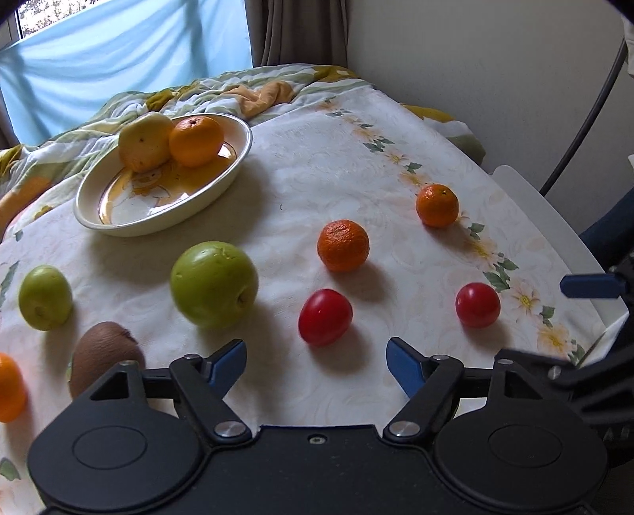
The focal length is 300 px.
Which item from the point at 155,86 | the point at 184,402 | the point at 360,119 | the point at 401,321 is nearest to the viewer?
the point at 184,402

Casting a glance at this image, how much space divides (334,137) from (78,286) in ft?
1.002

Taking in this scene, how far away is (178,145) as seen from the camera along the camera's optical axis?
0.791ft

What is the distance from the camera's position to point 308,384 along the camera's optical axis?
160 mm

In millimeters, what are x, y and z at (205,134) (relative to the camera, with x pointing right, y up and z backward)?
(-107, 136, -244)

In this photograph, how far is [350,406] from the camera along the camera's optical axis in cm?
15.2

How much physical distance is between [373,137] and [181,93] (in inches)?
35.61

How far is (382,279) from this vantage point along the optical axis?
0.201m

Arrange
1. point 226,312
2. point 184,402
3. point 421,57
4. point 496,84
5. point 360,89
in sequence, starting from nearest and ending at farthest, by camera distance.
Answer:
point 184,402, point 226,312, point 360,89, point 496,84, point 421,57

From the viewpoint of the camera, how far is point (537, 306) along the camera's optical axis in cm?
18.2

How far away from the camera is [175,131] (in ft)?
0.790

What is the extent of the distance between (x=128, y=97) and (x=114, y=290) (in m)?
1.145

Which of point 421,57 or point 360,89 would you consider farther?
point 421,57

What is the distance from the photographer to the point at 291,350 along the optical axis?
0.172m

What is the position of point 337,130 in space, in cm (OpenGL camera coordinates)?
(2.3, 17.4, -32.2)

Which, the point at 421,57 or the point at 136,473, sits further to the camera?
the point at 421,57

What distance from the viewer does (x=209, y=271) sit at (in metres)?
0.150

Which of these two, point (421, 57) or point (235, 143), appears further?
point (421, 57)

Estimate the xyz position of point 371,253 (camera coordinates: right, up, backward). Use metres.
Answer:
(0.040, 0.017, -0.215)

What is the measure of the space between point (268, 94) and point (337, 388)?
34.09 inches

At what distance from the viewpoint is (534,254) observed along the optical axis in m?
0.207

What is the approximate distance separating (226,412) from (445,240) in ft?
0.690

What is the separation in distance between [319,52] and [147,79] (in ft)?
2.744
